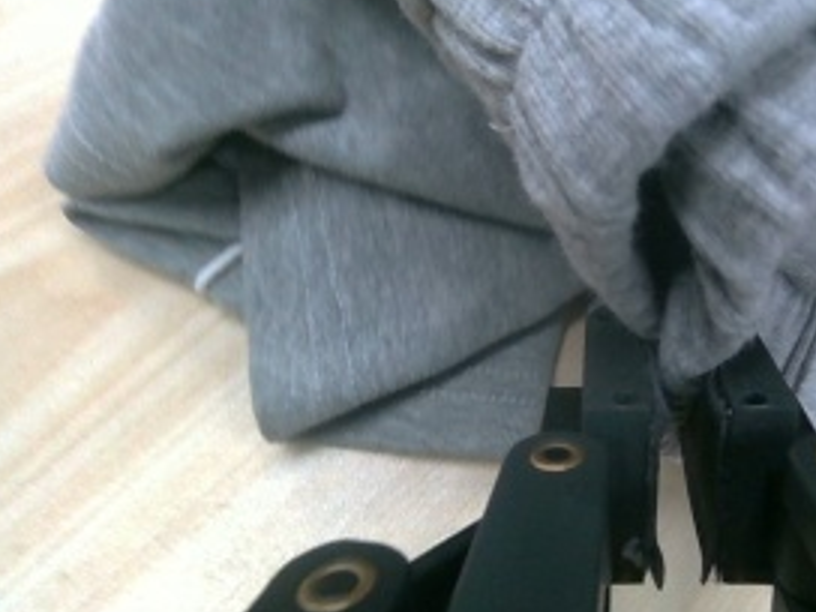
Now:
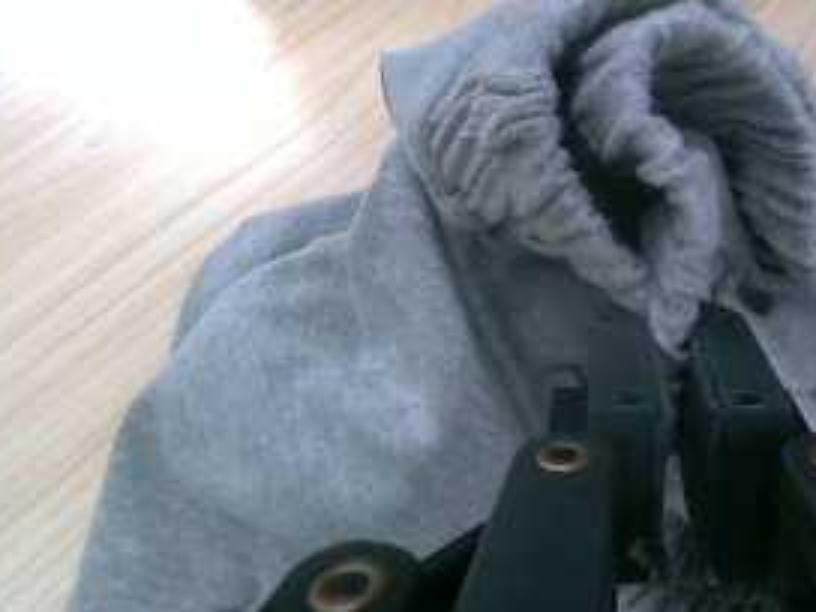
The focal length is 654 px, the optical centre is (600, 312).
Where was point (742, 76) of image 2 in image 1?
moved
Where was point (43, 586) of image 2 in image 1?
[23, 96]
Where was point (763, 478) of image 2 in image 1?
on the gripper
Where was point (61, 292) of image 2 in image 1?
out of view
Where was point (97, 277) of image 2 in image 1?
out of view
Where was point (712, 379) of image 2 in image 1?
on the gripper
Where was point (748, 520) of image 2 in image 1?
on the gripper
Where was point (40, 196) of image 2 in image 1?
out of view
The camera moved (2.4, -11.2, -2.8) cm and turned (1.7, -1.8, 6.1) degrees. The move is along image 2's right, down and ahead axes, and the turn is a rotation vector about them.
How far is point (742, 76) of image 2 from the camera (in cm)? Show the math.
In image 1: it moved, so can't triangulate
Depth ≈ 10.4 cm
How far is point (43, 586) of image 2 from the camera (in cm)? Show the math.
In image 1: (23, 96)
Lens distortion: small
Without the rotation = (23, 96) rotated by (-1.7, 1.8, -6.1) degrees = (45, 182)
Shift in y = 182 − 586 = -404 px
Pixels from centre = 182 − 312 = -130 px
Depth = (focal length × move down − pixels from centre × move ahead) ÷ shift = (654 × (-11.2) − (-130) × (-2.8)) ÷ (-404) = (-7324.8 − 364) ÷ (-404) = -7688.8 ÷ (-404) = 19.0 cm
